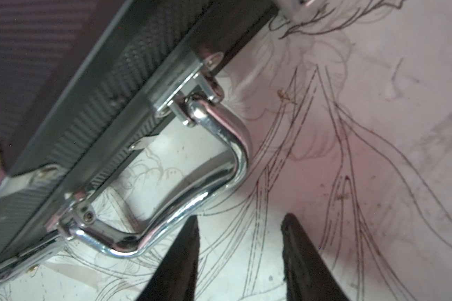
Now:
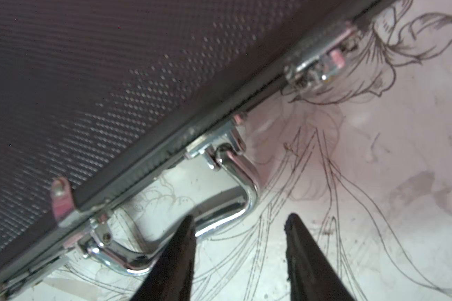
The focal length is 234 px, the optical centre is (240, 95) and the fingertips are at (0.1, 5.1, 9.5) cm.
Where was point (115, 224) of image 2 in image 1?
[107, 204]
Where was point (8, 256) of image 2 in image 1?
out of view
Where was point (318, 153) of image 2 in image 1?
[321, 97]
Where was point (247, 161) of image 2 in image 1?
[232, 116]
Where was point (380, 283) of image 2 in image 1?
[417, 259]
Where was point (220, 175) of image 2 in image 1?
[207, 139]
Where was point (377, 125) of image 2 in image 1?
[399, 48]
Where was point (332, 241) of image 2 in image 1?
[347, 207]
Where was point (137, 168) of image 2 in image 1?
[77, 120]
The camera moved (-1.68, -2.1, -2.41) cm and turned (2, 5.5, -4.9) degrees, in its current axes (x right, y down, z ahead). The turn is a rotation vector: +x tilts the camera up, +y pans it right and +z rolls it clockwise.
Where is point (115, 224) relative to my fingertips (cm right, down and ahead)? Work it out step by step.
Match in image 1: (107, 204)
Lens distortion: small
Corrected for the turn = (107, 204) rotated by (-2, -5.5, 4.9) degrees = (63, 208)
Shift in x = 63 - 115 = -52 px
Pixels from centre = 63 - 240 = -177 px
Depth = (focal length * move right - pixels from centre * move ahead) / shift = (234 * (-1.68) - (-177) * (-2.41)) / (-52) = (-393.12 - 426.57) / (-52) = -819.69 / (-52) = 15.8 cm
Right of the camera ~ -8.4 cm
Down from the camera ~ 8.1 cm
Offset = (right, down, depth) - fingertips = (-8.4, 8.1, 15.8) - (0.1, 5.1, 9.5) = (-8.5, 3.0, 6.3) cm
Between the fingers? no
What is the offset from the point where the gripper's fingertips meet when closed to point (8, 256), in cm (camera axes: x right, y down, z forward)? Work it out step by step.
Match in image 1: out of view, so can't triangulate
Depth by eye ~ 9.9 cm
Right of the camera ~ -9.8 cm
Down from the camera ~ 6.3 cm
Offset = (right, down, depth) - fingertips = (-9.8, 6.3, 9.9) - (0.1, 5.1, 9.5) = (-9.9, 1.2, 0.4) cm
Between the fingers? no
